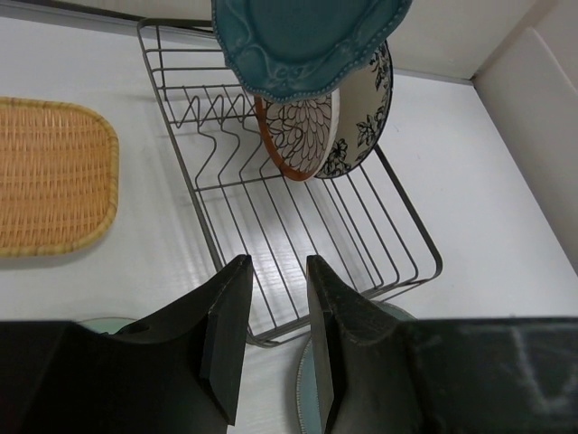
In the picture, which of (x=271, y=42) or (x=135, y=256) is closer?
(x=271, y=42)

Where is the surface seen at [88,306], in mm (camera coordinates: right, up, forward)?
(-207, -87, 358)

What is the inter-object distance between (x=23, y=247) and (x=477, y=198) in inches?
27.22

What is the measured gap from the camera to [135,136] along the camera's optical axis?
1.518ft

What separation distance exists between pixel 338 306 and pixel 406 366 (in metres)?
0.053

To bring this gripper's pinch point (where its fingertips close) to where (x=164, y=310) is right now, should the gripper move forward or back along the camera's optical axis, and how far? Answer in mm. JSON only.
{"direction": "back", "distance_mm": 61}

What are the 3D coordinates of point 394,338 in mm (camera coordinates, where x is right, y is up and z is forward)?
(11, -13, 39)

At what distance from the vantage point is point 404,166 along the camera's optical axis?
0.624m

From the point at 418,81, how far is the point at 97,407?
85.1 centimetres

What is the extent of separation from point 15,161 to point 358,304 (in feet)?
1.461

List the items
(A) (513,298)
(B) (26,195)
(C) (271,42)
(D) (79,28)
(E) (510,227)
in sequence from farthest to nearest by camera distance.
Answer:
1. (E) (510,227)
2. (A) (513,298)
3. (D) (79,28)
4. (B) (26,195)
5. (C) (271,42)

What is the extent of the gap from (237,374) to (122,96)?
48.0 cm

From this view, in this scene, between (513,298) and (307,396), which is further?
(513,298)

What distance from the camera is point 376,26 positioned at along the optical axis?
0.755 ft

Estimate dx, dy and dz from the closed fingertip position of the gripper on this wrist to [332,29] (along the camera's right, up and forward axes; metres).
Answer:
(0.036, 0.155, 0.103)

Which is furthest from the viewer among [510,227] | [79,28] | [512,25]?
[512,25]

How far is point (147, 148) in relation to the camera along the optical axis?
18.15 inches

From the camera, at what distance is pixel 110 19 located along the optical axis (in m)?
0.541

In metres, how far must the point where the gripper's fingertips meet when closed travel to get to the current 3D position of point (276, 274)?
0.302

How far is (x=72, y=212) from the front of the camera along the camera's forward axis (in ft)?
1.237

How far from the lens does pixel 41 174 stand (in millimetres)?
388

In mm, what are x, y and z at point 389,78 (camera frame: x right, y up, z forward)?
(108, 158, 386)

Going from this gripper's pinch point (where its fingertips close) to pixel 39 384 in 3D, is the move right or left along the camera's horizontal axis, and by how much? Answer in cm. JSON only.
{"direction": "left", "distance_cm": 1.8}

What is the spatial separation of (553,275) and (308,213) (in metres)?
0.486

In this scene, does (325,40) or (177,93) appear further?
(177,93)

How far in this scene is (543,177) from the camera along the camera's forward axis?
75.5 centimetres

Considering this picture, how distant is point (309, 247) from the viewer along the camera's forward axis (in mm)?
482
